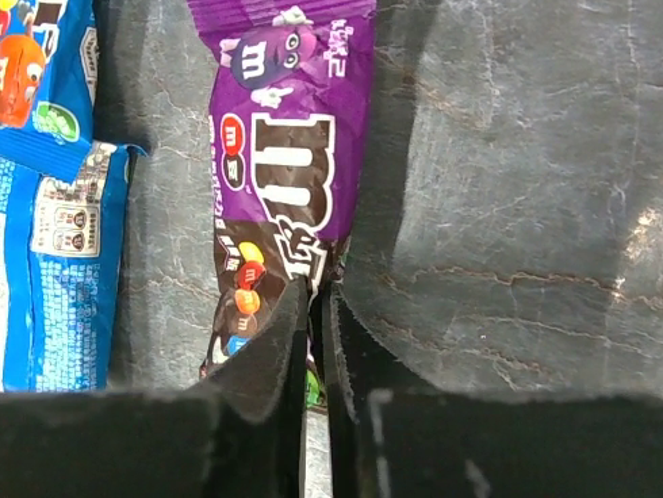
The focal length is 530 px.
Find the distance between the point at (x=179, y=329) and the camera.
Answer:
190mm
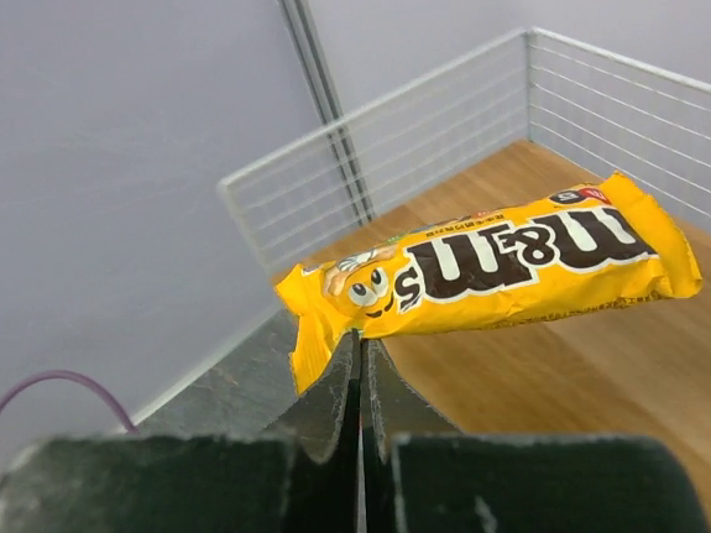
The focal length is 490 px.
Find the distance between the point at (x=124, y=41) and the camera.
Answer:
601mm
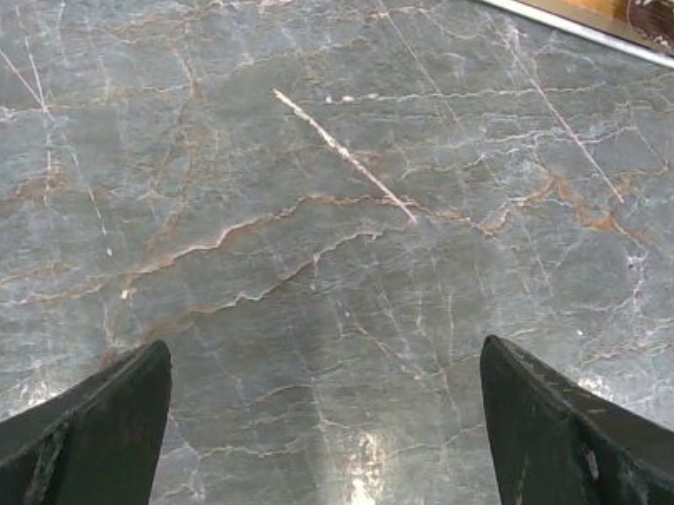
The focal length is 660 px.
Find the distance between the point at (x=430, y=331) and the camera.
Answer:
229mm
